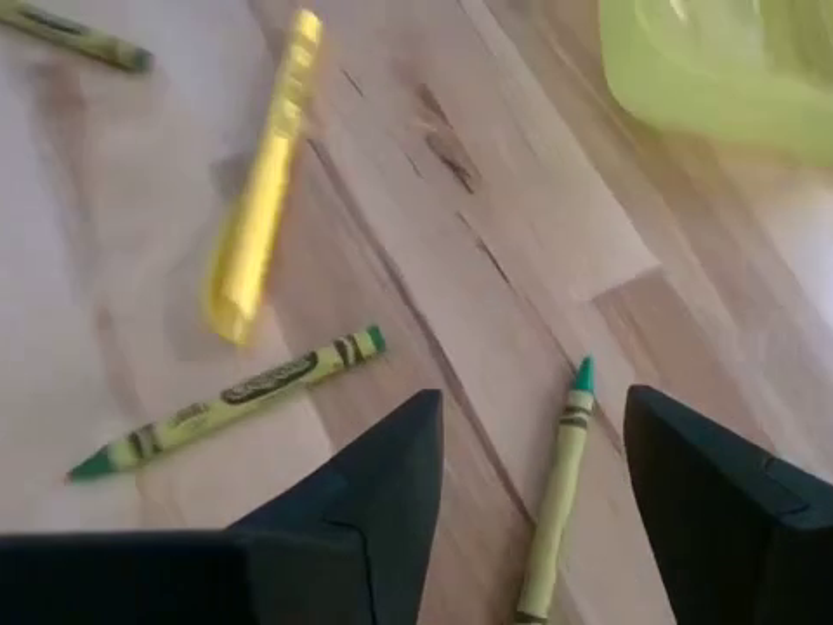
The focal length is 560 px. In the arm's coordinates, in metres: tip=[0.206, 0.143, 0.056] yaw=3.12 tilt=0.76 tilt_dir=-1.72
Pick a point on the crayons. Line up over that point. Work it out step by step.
Crayons: at (559, 469)
Going straight down, the gripper lands at: (486, 461)
Gap right in the picture ≈ 0.023 m
Gap up in the picture ≈ -0.003 m
Picture right, in the arm's axes = (cos(yaw), sin(yaw)) = (cos(3.12), sin(3.12)) = (-1.000, 0.022)
Picture up, in the arm's axes = (-sin(yaw), cos(yaw)) = (-0.022, -1.000)
Move = gap right * picture right + gap up * picture up = 0.023 * (-1.000, 0.022) + (-0.003) * (-0.022, -1.000) = (-0.023, 0.004) m
New position = tip + move = (0.206, 0.143) + (-0.023, 0.004) = (0.183, 0.147) m
Distance to move = sqrt((-0.023)^2 + 0.004^2) = 0.023 m
Lined up to begin with (within 0.02 m)? 0.023 >= 0.02, so no
